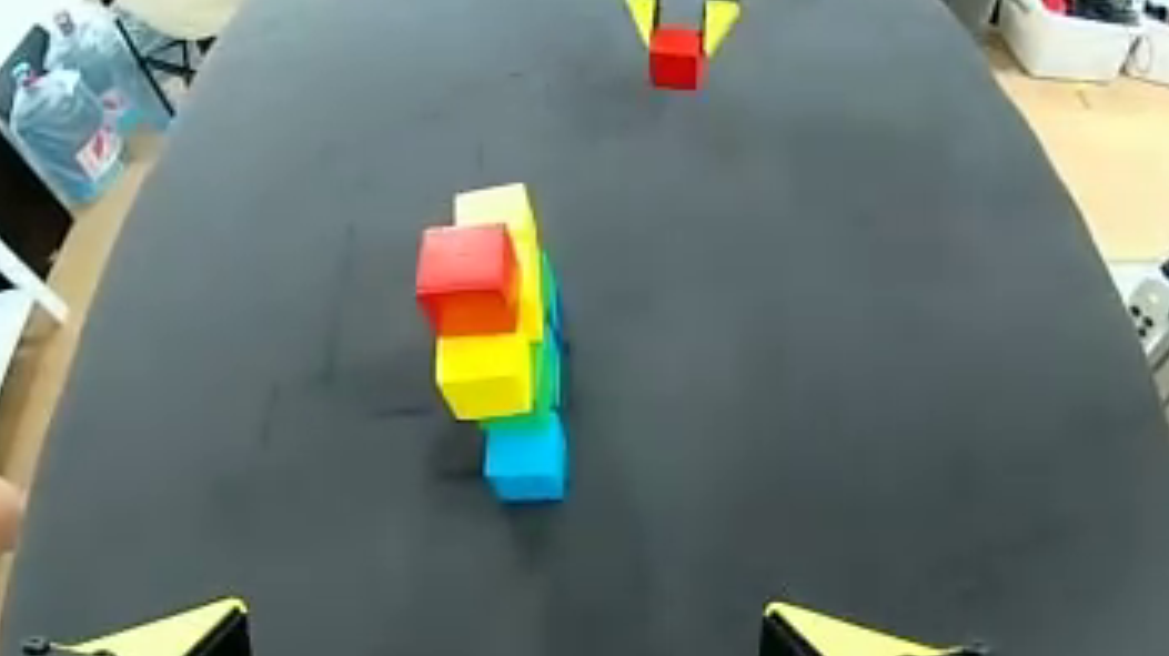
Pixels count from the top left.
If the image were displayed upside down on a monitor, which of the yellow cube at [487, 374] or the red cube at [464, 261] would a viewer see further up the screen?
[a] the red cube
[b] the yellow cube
b
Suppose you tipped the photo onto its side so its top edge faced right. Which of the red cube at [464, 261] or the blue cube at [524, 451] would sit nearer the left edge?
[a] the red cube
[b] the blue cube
b
